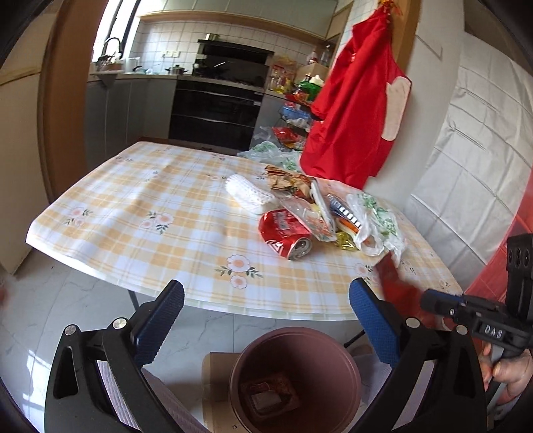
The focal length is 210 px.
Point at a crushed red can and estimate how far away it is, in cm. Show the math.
Pixel: (286, 234)
Edges: (263, 214), (305, 255)
Span in the image = √((305 - 263)² + (255 - 214)²) = 59 px
Actual span ≈ 11.1 cm
Depth = focal length · actual span / span in the image = 210 · 11.1 / 59 = 39.5 cm
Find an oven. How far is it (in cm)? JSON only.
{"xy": [216, 110], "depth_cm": 180.6}
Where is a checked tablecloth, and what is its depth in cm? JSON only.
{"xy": [139, 213], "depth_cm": 35.6}
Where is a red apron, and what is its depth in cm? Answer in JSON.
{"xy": [353, 110], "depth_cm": 63.0}
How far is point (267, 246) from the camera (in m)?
0.391
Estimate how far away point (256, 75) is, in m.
1.959
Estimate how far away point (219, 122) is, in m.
1.892
